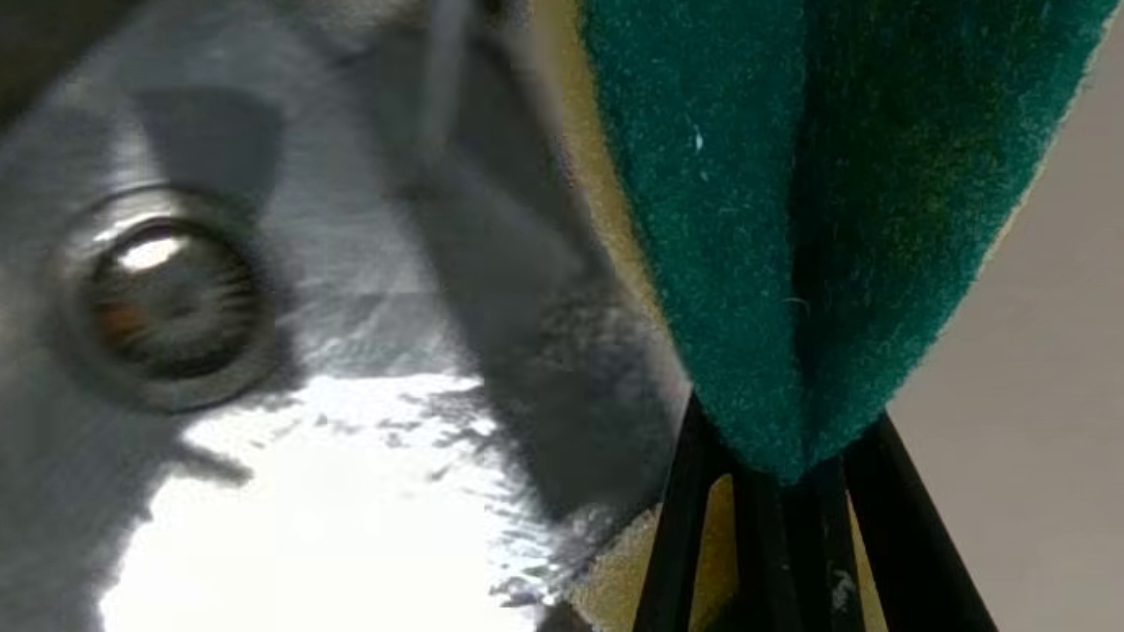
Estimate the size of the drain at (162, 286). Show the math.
True size ~ 11.4 cm
Edge pixels: (134, 192), (198, 406)
Size in pixels = sqrt((198 - 134)**2 + (406 - 192)**2) = 223 px
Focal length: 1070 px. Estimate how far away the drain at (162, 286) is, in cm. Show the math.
Depth = focal length * true size / size in pixels = 1070 * 11.4 / 223 = 54.7 cm
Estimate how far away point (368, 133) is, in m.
0.591
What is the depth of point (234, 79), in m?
0.563
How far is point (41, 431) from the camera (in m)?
0.531
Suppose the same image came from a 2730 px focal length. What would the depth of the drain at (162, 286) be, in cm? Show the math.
Depth = focal length * true size / size in pixels = 2730 * 11.4 / 223 = 139.6 cm
